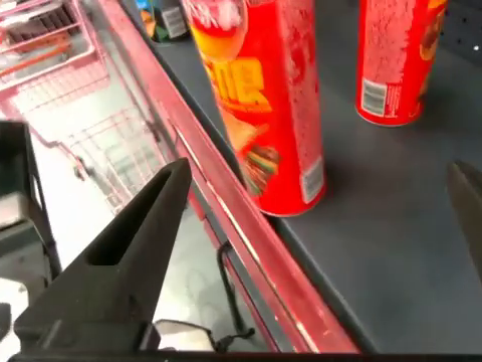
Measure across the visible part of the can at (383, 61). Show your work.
Physical size: about 6.0 cm
Edges: (357, 60), (430, 63)
Size in pixels = sqrt((430 - 357)^2 + (63 - 60)^2) = 73 px
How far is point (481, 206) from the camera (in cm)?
9.9
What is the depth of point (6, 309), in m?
0.37
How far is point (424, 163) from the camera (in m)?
0.28
